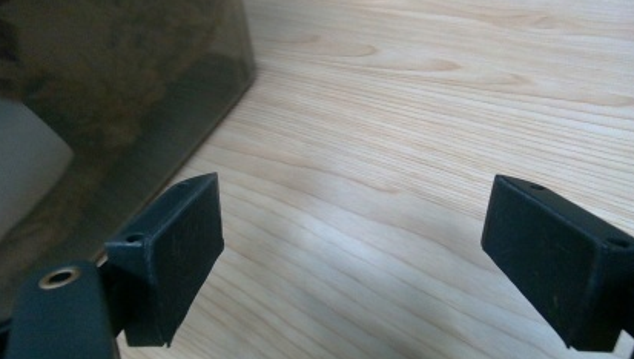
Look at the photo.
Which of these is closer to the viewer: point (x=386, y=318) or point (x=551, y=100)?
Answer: Point (x=386, y=318).
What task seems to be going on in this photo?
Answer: The gripper is open above the surface with nothing between its fingers, so the task isn't clear.
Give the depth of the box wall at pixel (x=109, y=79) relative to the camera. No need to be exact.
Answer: Approx. 13 cm.
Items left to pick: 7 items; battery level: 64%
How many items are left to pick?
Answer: 7 items
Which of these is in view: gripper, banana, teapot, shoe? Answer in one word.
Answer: gripper
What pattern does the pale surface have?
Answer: wood grain
